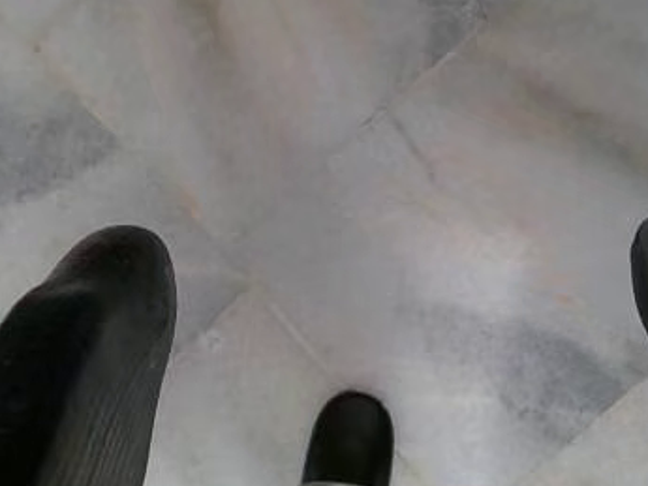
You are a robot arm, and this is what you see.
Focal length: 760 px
Q: How far from the camera would you say pixel (4, 91) is? Reply in plain English.
A: Around 71.4 cm.
Q: Estimate depth: pixel (346, 203). Reply in plain English.
A: Around 68.3 cm.
Q: What depth does the camera see pixel (258, 104) at? Reply in plain English.
A: 69.6 cm from the camera.
Q: I need to know which of pixel (532, 205) and pixel (645, 237) is farther from the camera. Reply in plain English.
A: Pixel (532, 205), it's more distant.
Q: In three-dimensional space, how far apart are pixel (370, 196) and pixel (532, 205)? Reply in plain English.
A: Around 14.3 cm.
